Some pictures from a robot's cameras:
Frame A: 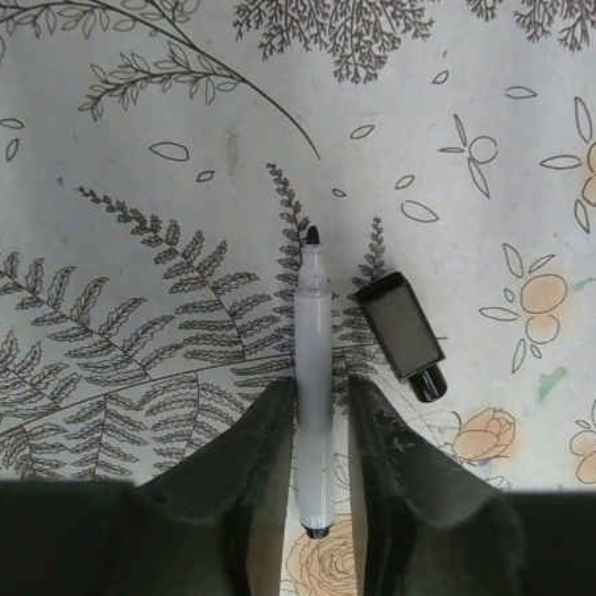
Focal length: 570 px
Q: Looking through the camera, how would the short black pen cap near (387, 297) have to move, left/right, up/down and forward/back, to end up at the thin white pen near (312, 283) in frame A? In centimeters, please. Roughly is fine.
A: left 2, then up 0, then back 0
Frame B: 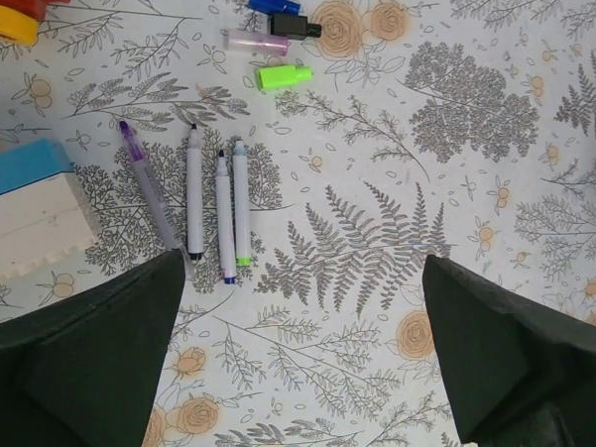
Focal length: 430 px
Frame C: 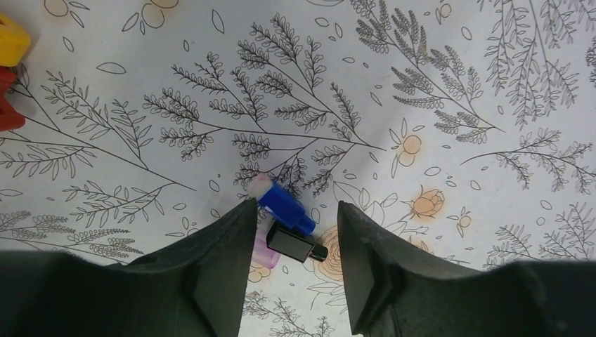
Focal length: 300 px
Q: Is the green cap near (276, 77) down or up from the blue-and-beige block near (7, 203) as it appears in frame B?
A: up
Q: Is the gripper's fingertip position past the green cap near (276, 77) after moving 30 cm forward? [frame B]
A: yes
